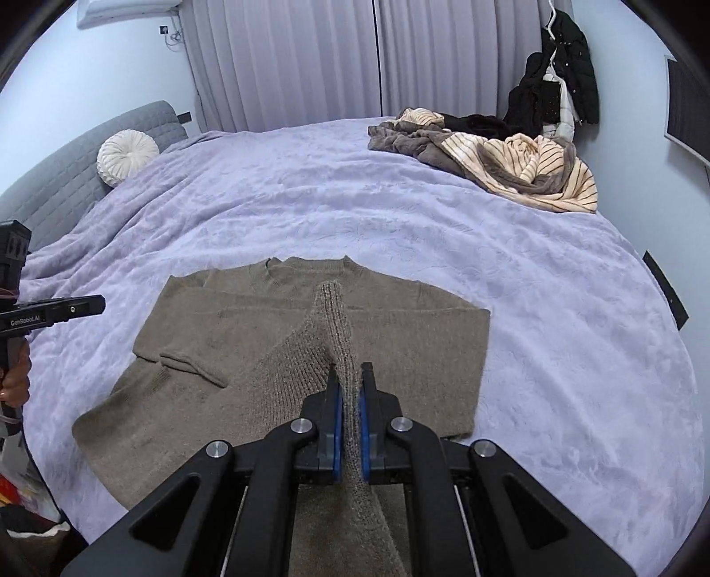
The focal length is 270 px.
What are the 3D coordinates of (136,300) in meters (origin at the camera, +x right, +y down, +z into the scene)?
(-0.400, -0.005, 0.403)

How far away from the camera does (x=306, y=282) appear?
36.5cm

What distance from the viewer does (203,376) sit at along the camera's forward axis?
10.63 inches

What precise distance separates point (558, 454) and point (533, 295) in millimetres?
203

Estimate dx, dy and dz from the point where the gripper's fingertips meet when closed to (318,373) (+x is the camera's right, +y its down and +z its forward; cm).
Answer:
(-1.6, -0.1, 0.5)

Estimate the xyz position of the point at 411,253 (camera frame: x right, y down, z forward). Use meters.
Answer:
(0.092, -0.071, 0.379)

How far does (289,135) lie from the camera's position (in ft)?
3.730

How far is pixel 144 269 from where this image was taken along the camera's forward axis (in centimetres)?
46.2

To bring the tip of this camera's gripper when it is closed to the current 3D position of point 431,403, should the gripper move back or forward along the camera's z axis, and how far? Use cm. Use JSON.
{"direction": "forward", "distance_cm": 9.4}

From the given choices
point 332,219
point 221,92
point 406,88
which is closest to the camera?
point 332,219

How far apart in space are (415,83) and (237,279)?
1.680 meters

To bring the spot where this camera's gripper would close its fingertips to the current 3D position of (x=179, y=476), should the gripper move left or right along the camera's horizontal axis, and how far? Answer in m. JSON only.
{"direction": "left", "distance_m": 0.045}

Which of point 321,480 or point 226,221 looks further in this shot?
point 226,221

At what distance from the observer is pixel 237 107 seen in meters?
1.562

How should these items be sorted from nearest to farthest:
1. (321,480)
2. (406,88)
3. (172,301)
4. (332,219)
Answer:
1. (321,480)
2. (172,301)
3. (332,219)
4. (406,88)

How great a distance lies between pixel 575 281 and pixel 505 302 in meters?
0.127

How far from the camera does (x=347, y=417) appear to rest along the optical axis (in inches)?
3.89

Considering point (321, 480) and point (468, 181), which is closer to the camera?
point (321, 480)

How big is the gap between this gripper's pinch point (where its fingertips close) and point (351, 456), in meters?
0.043

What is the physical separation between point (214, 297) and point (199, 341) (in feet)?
0.283

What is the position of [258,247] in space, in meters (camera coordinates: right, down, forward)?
(-0.154, -0.097, 0.449)

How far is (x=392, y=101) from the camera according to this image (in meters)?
1.369

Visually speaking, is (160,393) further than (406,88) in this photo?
No

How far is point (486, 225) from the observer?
1.311 feet

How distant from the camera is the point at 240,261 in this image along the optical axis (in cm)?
43.1

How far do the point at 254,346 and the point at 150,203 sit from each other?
35.06 inches

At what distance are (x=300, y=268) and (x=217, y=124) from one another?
2.212m
